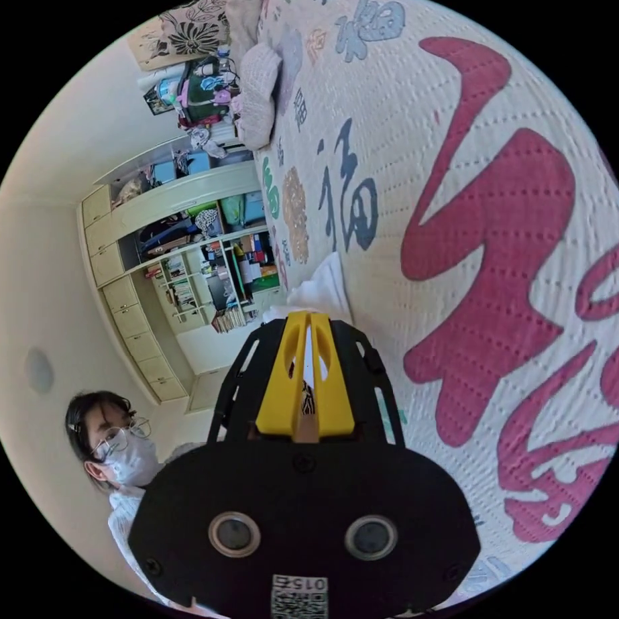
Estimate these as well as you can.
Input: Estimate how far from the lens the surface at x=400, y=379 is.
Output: About 113 millimeters.
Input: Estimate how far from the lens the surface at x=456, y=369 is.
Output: About 67 millimeters.
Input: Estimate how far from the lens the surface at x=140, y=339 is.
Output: About 1880 millimeters.
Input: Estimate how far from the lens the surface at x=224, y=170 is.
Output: About 1509 millimeters.
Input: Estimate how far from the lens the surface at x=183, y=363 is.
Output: About 2462 millimeters.
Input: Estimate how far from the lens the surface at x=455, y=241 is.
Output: About 58 millimeters.
